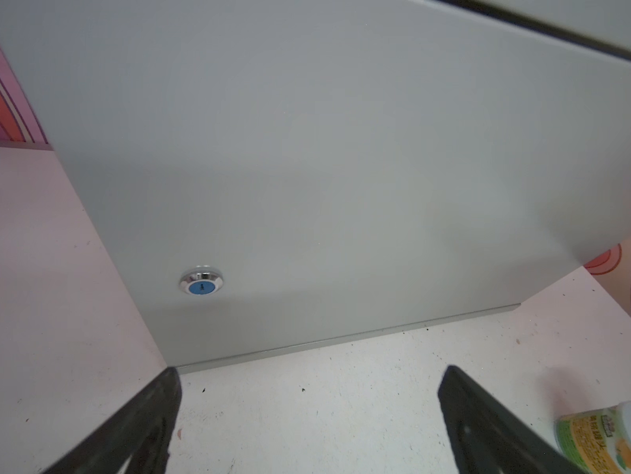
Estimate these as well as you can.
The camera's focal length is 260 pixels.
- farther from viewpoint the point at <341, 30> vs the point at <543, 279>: point at <543, 279>
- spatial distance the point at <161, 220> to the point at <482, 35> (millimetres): 151
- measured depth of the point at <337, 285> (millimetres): 218
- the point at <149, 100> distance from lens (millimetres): 86
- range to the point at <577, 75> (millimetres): 120
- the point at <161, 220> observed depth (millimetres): 126
